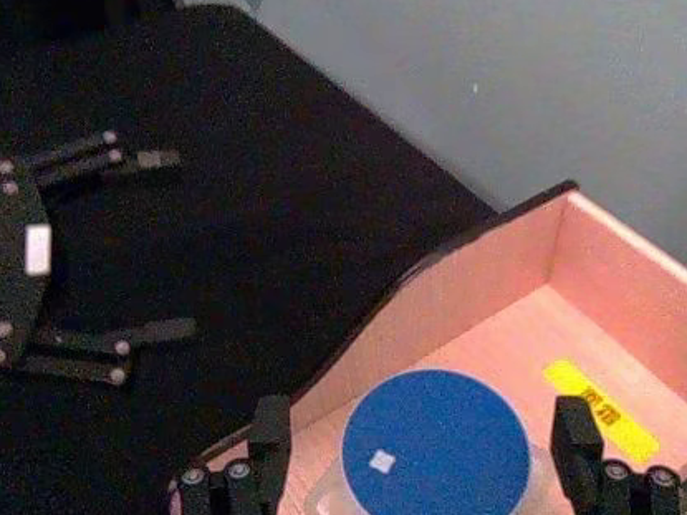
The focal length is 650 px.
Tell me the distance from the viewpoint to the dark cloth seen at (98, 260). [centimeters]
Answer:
44.5 centimeters
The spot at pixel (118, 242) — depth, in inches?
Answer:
18.0 inches
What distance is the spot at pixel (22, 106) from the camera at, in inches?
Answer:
23.1 inches
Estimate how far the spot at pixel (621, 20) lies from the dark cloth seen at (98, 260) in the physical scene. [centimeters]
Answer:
35.0 centimeters
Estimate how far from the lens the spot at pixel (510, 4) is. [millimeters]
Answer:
363 millimeters
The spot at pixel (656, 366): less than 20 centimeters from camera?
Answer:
No
